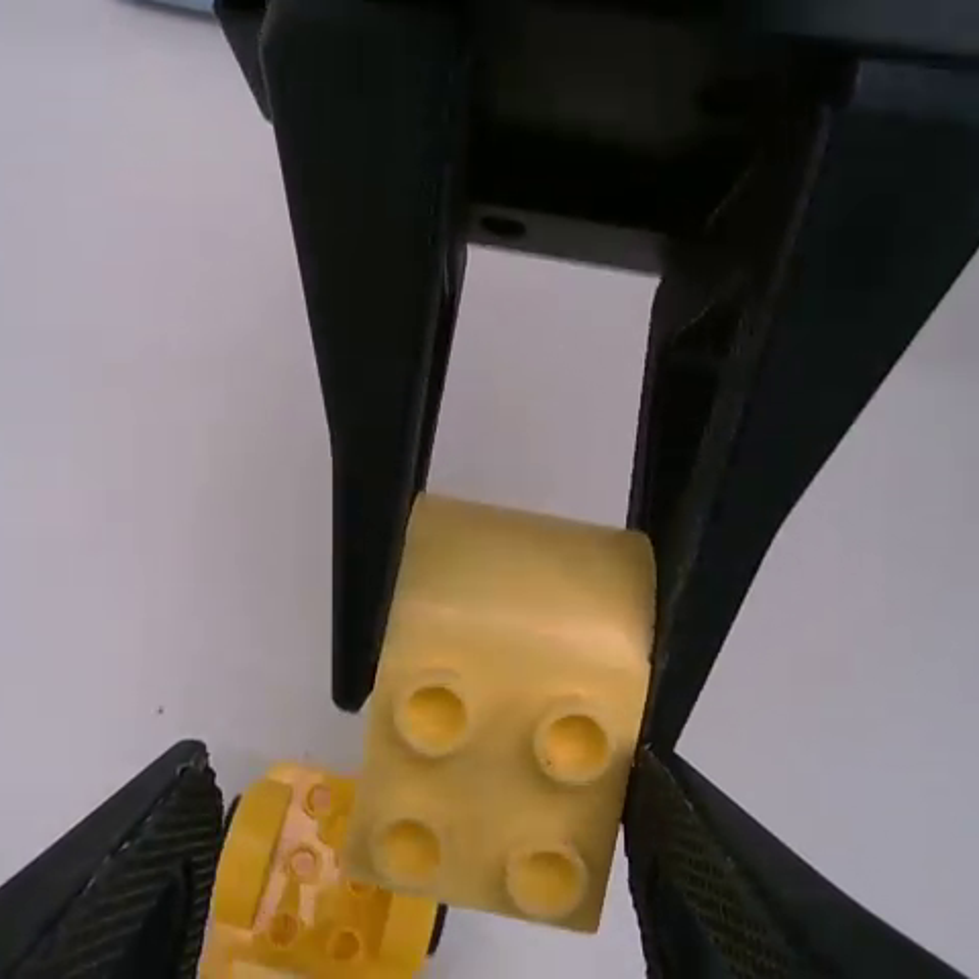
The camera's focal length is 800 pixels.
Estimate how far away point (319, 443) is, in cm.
29.1
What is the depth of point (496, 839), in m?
0.093
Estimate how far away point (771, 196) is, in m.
0.085
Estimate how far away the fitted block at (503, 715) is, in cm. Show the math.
True span ≈ 4.8 cm
Endpoints: (464, 907), (545, 517)
Apparent span = sqrt((545 - 464)^2 + (907 - 517)^2) = 398 px
Depth = focal length * true span / apparent span = 800 * 4.8 / 398 = 9.6 cm
